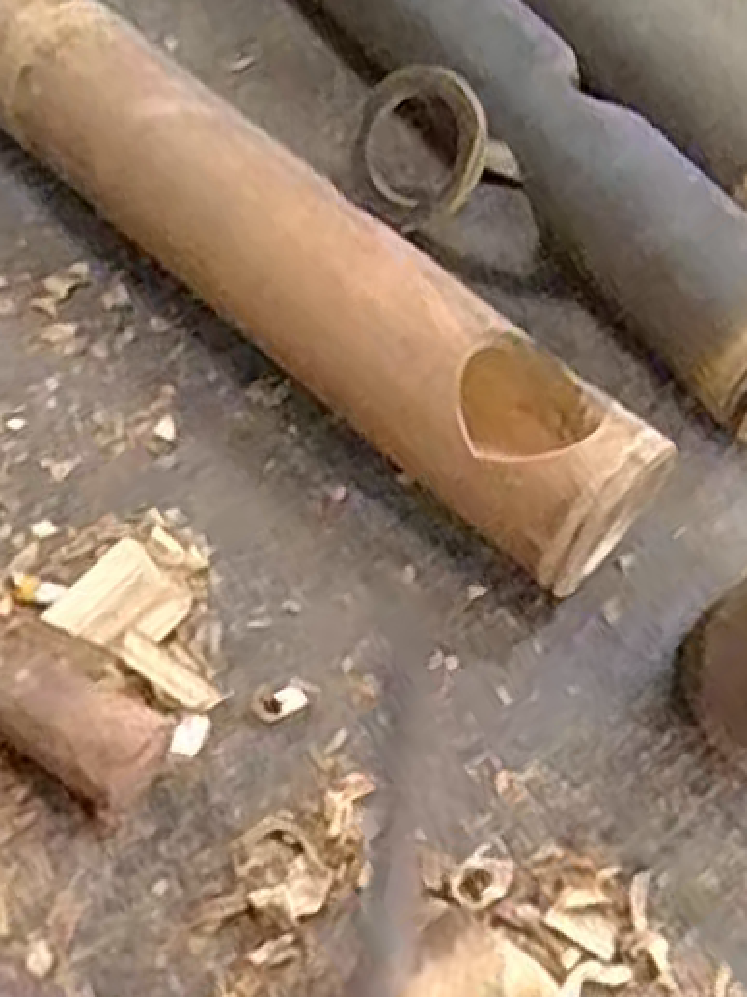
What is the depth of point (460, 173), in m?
0.69
